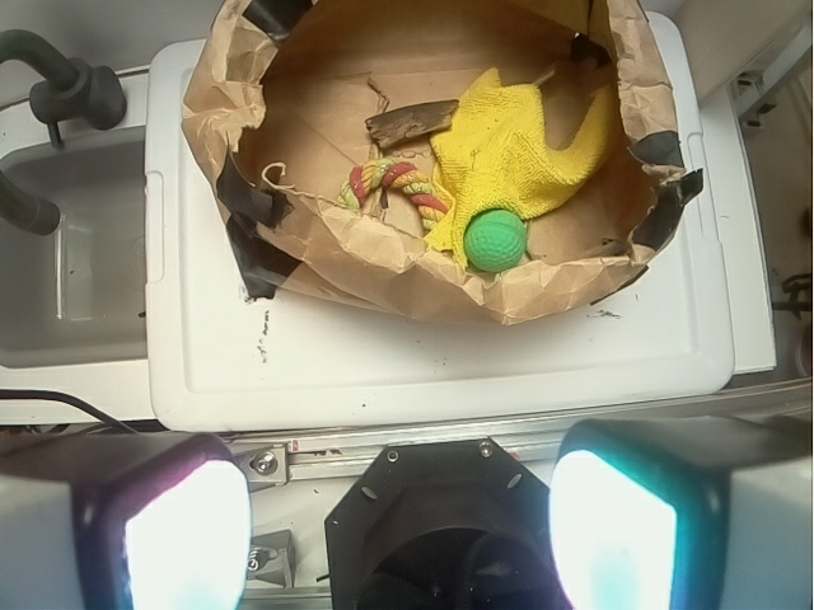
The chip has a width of 2 cm.
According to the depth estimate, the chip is 27 cm from the camera.
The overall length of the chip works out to 6 cm.
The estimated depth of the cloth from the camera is 25 cm.
